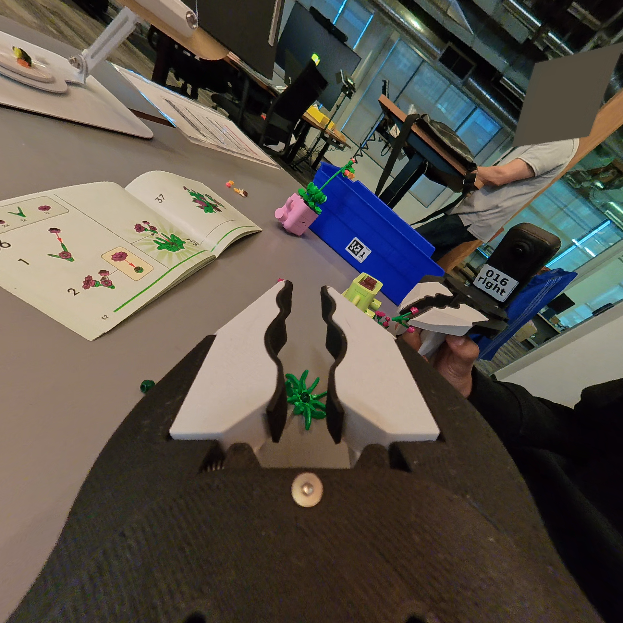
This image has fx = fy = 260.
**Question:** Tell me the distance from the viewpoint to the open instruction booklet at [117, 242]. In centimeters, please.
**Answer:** Roughly 18.9 cm.

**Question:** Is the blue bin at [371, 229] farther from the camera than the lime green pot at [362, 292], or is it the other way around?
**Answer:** That would be the blue bin.

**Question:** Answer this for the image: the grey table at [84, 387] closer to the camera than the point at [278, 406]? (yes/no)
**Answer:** No.

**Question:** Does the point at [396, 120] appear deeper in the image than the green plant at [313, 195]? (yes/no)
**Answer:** Yes.

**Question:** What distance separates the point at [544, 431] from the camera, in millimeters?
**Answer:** Estimated at 317 mm.

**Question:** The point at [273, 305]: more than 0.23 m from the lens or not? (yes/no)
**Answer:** No.

